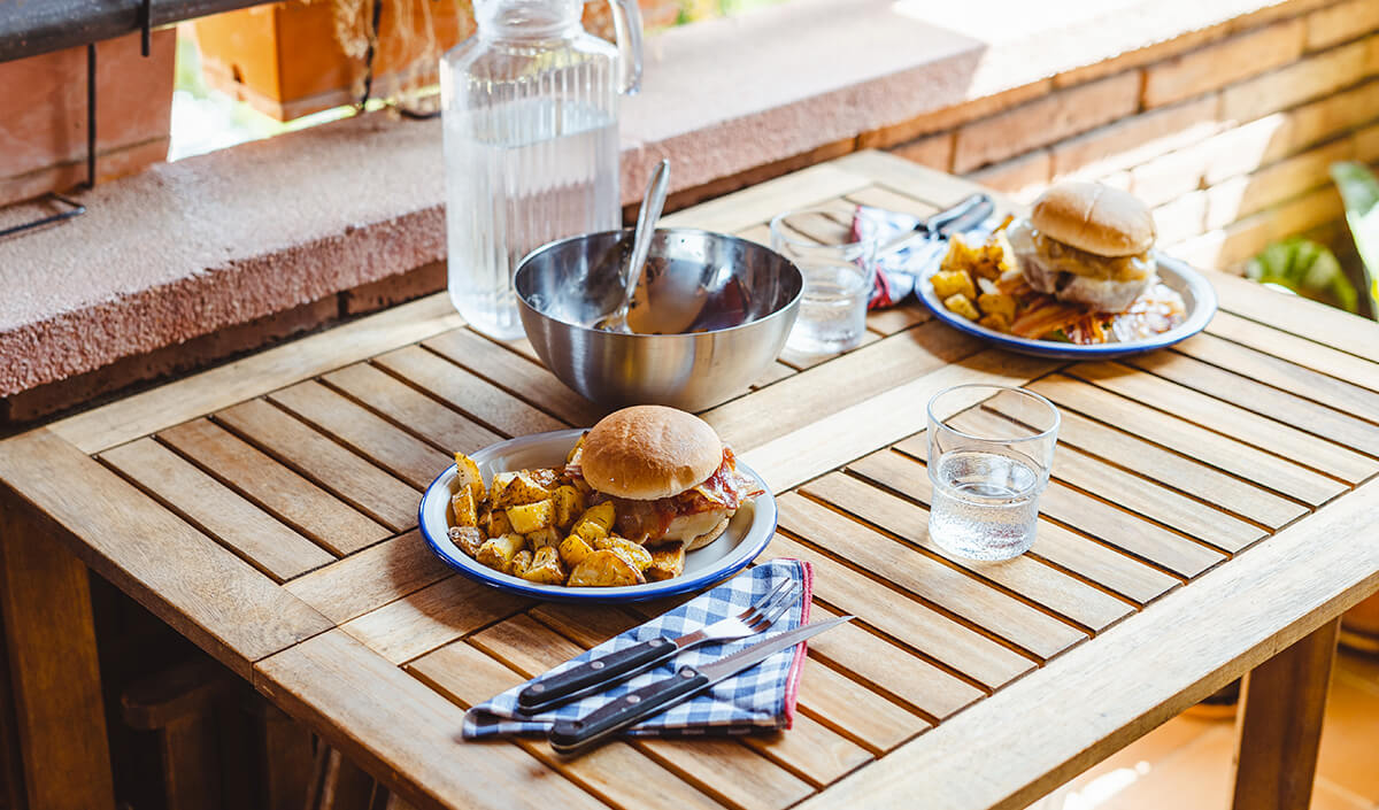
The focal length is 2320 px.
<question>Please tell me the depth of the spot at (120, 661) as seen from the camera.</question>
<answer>roughly 2.03 m</answer>
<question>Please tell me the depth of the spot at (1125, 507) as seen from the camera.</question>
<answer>roughly 1.69 m</answer>
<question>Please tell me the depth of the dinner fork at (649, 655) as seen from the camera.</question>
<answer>roughly 1.49 m</answer>
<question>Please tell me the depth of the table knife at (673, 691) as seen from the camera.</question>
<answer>roughly 1.46 m</answer>
